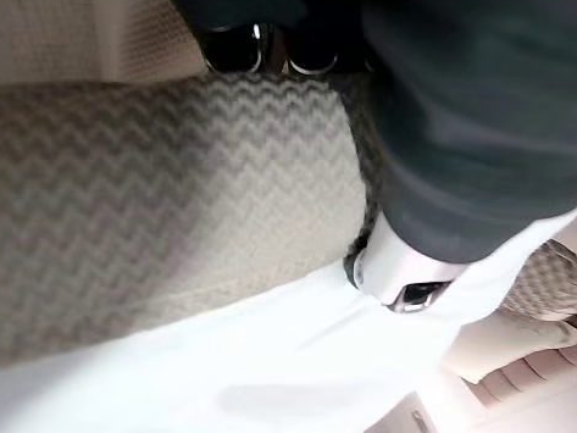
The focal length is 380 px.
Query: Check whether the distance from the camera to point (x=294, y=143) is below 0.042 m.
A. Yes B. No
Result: B.
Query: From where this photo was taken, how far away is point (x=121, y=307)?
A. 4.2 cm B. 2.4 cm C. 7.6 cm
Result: C.
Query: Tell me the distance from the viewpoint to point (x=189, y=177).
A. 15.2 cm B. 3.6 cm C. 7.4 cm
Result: C.
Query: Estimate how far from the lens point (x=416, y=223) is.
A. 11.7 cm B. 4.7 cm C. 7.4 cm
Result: C.
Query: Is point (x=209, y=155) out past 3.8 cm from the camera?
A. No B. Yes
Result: B.
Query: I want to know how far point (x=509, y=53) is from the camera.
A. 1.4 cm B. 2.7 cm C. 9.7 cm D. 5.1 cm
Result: D.
